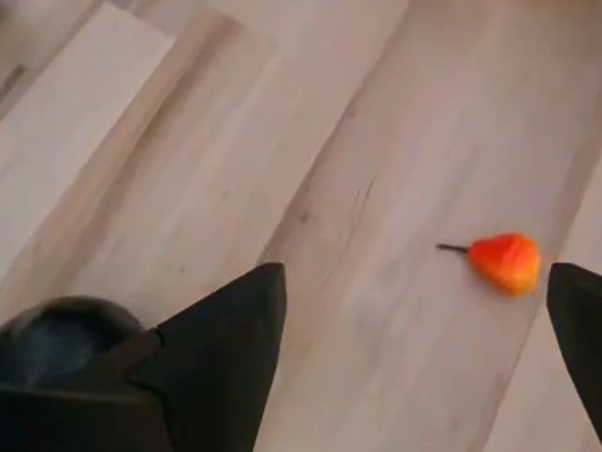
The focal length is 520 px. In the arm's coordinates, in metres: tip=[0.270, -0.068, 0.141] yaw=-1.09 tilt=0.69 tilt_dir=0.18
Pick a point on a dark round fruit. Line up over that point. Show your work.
Dark round fruit: pixel (60, 343)
Where the gripper would land: (323, 332)
Error right in the picture ~ -0.101 m
Error up in the picture ~ -0.008 m
Picture right, in the arm's axes = (cos(yaw), sin(yaw)) = (cos(-1.09), sin(-1.09)) = (0.462, -0.887)
Picture up, in the arm's axes = (-sin(yaw), cos(yaw)) = (0.887, 0.462)
Move = error right * picture right + error up * picture up = -0.101 * (0.462, -0.887) + (-0.008) * (0.887, 0.462) = (-0.054, 0.086) m
Target = tip + move = (0.270, -0.068) + (-0.054, 0.086) = (0.216, 0.018) m
Distance to move = sqrt((-0.054)**2 + 0.086**2) = 0.102 m
Already lined up (within 0.02 m)? 0.102 >= 0.02, so no
